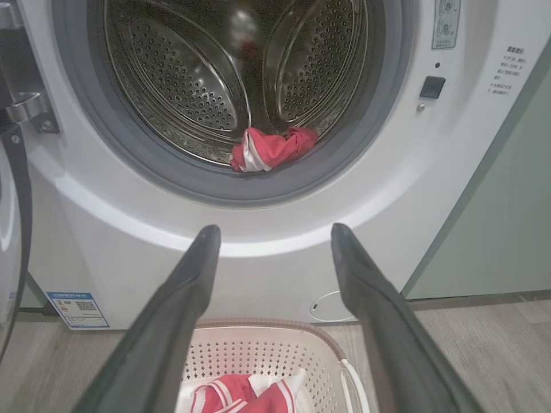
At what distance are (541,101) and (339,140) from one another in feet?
0.827

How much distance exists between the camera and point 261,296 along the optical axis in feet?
1.621

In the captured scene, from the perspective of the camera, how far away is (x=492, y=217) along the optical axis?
1.458 feet

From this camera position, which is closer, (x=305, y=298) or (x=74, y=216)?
(x=74, y=216)

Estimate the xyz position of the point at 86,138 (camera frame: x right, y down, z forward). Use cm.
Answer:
(-21.1, -7.6, 31.9)

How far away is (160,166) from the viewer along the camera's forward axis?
0.347 meters

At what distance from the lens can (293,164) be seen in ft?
1.299

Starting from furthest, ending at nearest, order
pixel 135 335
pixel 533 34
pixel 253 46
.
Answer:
pixel 253 46 → pixel 533 34 → pixel 135 335

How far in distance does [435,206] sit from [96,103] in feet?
1.452

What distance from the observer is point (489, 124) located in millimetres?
323

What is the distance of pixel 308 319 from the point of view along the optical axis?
1.844 ft

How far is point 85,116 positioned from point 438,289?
0.655 metres

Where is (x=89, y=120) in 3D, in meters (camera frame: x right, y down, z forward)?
(-0.199, -0.092, 0.307)

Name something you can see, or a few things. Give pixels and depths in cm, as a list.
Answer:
- machine (274, 228): 42.1 cm

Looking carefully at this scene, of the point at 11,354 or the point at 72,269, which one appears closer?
the point at 72,269

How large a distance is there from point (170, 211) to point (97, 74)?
0.177 meters

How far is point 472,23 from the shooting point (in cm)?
27.0

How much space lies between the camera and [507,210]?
1.432 ft
